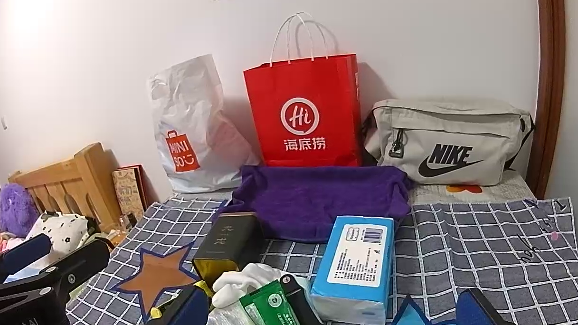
After a horizontal flip of the picture, which one should I tell a viewer is the rightmost, the blue tissue pack or the brown star?
the brown star
In a horizontally flipped copy of this photo, which side would the brown star be on compared with the green packet seen at (267,304), left or right?
right
